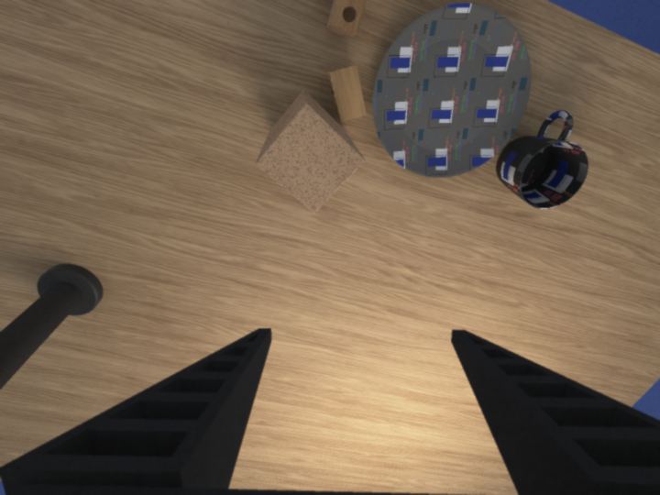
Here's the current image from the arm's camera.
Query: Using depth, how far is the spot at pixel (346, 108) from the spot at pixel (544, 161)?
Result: approx. 12.7 inches
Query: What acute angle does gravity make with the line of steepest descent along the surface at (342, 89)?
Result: approx. 90°
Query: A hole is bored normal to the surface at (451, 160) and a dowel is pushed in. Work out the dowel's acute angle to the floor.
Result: approx. 70°
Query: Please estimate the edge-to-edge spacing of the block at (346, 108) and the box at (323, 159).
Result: approx. 0.2 inches
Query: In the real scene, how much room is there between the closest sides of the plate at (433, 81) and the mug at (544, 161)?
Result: approx. 0.4 inches
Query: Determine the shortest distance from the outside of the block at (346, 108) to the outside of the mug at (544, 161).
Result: approx. 8.6 inches
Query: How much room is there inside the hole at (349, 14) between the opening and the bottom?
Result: approx. 0.4 inches
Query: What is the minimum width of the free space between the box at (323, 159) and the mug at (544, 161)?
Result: approx. 9.3 inches
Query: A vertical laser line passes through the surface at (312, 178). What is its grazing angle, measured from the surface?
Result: approx. 90°
